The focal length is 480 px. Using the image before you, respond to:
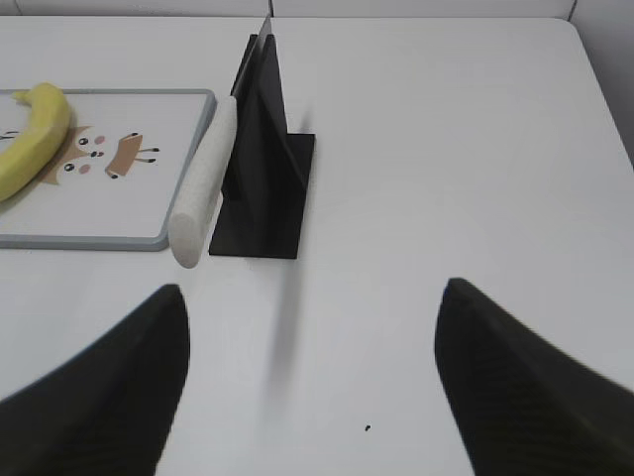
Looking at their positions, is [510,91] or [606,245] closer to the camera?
[606,245]

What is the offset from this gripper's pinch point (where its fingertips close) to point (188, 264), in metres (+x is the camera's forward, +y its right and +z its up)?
(0.160, -0.074, 0.000)

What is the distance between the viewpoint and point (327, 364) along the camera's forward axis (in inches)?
14.25

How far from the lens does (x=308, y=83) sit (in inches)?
22.71

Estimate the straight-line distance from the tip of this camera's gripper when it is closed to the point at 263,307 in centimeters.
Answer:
28.0

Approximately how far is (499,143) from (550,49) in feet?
0.61

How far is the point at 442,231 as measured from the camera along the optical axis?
0.43 meters

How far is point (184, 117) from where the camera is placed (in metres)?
0.54

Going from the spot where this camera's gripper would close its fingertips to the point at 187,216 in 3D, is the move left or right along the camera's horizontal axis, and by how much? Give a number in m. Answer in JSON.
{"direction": "left", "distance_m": 0.072}

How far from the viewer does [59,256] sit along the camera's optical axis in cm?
43.9

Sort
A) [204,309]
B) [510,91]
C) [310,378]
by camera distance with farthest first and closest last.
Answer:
[510,91], [204,309], [310,378]

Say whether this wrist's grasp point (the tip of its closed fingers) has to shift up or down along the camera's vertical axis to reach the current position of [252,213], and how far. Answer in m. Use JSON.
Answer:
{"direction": "up", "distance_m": 0.030}

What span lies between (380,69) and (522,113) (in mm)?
170

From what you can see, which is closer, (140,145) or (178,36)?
(140,145)

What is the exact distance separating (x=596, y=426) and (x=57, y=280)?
445 millimetres

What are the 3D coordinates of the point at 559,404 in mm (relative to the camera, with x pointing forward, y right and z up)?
(70, 34, -26)

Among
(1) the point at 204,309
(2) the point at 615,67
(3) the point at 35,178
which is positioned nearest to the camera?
(1) the point at 204,309

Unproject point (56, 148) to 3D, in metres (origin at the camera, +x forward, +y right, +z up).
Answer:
(0.509, -0.272, 0.074)

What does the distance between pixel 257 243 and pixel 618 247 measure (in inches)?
11.96

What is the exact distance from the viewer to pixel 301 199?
0.46 metres

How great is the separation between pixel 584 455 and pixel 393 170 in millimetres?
431

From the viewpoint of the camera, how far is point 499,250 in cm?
41.5

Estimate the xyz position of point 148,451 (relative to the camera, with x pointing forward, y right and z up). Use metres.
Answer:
(0.096, -0.033, -0.045)

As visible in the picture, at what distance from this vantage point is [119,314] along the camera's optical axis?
398 mm

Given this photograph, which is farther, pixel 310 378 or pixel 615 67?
pixel 615 67

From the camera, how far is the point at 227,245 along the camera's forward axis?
43.1 centimetres

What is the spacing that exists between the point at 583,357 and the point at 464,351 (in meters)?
0.31
